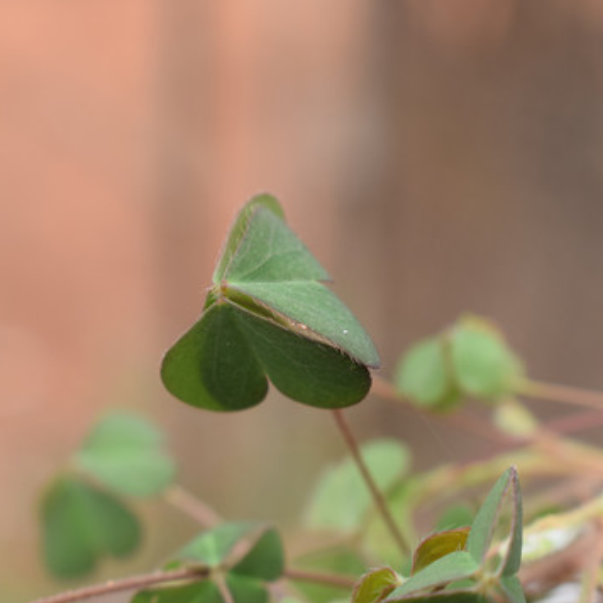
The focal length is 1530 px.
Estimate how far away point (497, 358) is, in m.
0.16
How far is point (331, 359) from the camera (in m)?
0.10
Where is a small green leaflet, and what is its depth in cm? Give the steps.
Location: (270, 326)
Endpoints: (253, 199), (282, 392)
Size in the image = sqrt((282 - 253)**2 + (392 - 199)**2) = 195 px
Real size ~ 1.4 cm
Depth = focal length * real size / size in the image = 1530 * 1.4 / 195 = 11.0 cm
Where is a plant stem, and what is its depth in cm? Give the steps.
Location: (371, 483)
Endpoints: (334, 410), (405, 554)
Size in the image = sqrt((405 - 334)**2 + (554 - 410)**2) = 161 px
Real size ~ 1.3 cm
Depth = focal length * real size / size in the image = 1530 * 1.3 / 161 = 12.4 cm
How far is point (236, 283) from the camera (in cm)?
10.6
